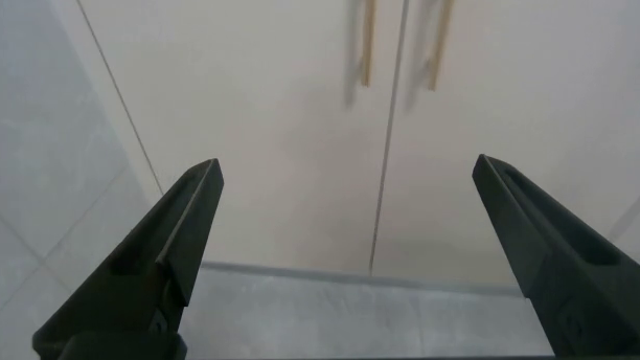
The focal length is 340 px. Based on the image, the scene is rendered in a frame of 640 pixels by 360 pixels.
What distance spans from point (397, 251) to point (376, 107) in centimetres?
35.3

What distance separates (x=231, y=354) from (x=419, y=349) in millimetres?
427

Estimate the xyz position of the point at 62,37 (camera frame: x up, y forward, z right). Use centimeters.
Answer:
(18.6, 44.5, -33.6)

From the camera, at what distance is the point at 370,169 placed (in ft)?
1.849

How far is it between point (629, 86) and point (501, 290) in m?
0.592

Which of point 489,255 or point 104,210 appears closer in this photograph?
point 104,210

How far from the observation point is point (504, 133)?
0.492 meters

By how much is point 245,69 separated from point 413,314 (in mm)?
683

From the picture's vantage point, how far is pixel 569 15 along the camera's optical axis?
1.248 ft

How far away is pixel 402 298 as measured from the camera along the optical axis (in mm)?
851

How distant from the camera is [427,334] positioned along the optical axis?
0.786 meters

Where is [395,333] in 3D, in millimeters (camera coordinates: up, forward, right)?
(-360, 790, 178)

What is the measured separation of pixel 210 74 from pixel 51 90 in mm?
200

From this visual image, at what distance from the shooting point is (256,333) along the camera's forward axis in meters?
0.794

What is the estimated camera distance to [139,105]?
51.0cm

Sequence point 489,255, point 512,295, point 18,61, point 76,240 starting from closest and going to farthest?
1. point 18,61
2. point 76,240
3. point 489,255
4. point 512,295

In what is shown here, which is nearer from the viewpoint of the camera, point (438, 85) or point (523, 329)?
point (438, 85)

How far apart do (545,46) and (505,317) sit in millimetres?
663

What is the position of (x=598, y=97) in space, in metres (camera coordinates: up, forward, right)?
(0.109, 0.440, 0.368)

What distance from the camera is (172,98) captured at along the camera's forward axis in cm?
50.0

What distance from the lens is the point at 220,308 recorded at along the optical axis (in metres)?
0.839

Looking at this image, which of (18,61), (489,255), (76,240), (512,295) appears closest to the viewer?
(18,61)
